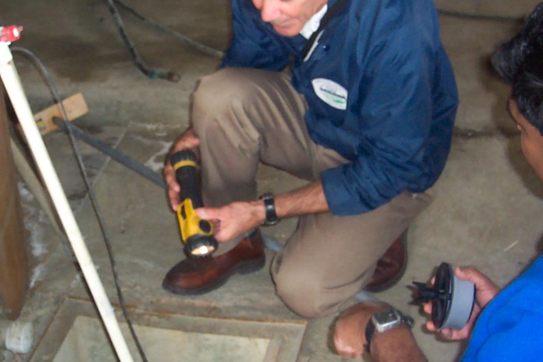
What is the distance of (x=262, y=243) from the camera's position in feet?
7.58

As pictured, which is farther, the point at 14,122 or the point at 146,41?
the point at 146,41

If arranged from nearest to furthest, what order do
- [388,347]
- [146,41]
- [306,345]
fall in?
[388,347]
[306,345]
[146,41]

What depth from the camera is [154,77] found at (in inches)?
119

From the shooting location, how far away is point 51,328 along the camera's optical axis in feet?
6.91

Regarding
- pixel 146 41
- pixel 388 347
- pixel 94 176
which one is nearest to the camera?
pixel 388 347

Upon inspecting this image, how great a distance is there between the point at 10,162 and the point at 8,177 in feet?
0.12

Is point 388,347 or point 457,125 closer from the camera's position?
point 388,347

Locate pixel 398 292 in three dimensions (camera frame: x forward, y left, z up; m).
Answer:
(2.19, -0.34, -0.30)

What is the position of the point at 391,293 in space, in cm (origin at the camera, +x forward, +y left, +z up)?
(219, -32, -30)

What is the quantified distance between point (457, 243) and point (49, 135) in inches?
56.7

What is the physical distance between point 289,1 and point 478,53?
5.49 feet

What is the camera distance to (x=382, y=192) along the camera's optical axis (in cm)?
188

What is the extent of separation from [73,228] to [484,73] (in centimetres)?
208

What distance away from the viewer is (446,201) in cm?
247

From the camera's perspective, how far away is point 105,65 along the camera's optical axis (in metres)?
3.16

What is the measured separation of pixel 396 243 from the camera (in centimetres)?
225

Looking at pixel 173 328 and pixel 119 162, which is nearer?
pixel 173 328

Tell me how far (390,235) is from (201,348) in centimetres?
58

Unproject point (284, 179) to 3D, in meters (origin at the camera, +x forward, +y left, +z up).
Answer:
(2.60, -0.04, 0.00)

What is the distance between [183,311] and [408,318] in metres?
0.71

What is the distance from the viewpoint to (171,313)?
6.99 ft

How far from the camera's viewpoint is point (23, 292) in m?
2.13
